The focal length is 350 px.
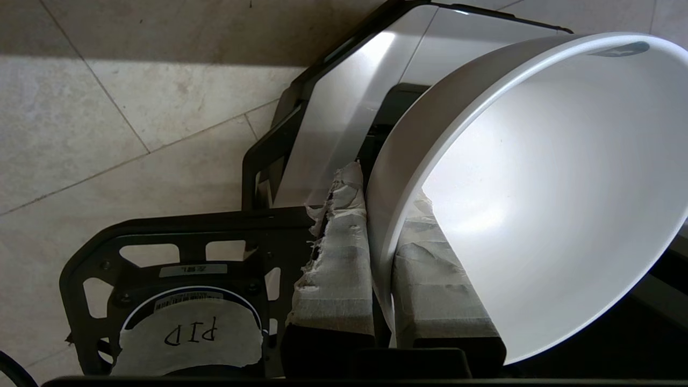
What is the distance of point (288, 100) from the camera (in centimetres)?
48.4

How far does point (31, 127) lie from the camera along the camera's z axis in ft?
1.828

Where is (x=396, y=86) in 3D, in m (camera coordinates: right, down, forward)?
(0.063, -0.137, 0.429)

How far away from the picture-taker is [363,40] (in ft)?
1.327

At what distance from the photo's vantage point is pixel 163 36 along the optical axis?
0.544 m

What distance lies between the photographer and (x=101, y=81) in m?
0.553

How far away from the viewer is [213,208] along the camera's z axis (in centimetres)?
71.3

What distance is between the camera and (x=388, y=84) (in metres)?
0.425

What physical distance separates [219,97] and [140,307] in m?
0.476

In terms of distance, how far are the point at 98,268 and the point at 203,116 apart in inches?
17.74

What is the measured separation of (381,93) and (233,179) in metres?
0.384

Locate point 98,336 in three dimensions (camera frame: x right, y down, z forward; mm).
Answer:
(-169, 95, 239)

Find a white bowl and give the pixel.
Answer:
(537, 188)

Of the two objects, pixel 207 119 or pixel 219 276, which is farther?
pixel 207 119

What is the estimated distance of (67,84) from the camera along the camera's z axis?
0.541 meters

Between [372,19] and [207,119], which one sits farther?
[207,119]

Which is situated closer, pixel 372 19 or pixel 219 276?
pixel 219 276

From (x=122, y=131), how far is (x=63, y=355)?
0.583 meters
